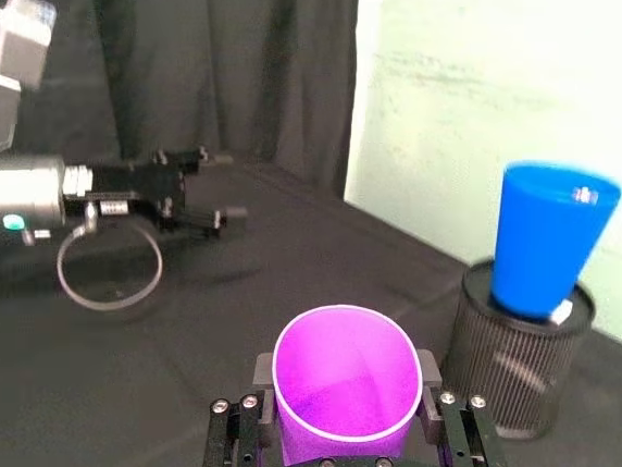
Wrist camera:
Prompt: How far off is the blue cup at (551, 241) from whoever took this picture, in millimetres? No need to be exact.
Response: Approximately 233 millimeters.

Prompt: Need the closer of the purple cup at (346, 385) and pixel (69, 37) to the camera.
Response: The closer one is the purple cup at (346, 385).

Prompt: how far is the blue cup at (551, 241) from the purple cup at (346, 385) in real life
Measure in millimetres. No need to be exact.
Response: Roughly 144 millimeters.

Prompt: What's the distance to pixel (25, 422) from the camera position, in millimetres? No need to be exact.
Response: Somewhere near 295 millimeters.

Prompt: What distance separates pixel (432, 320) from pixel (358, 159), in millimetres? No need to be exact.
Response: Just about 685 millimeters.

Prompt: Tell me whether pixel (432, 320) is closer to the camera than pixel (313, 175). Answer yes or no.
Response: Yes

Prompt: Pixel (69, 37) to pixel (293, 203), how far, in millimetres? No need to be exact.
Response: Just about 437 millimeters.

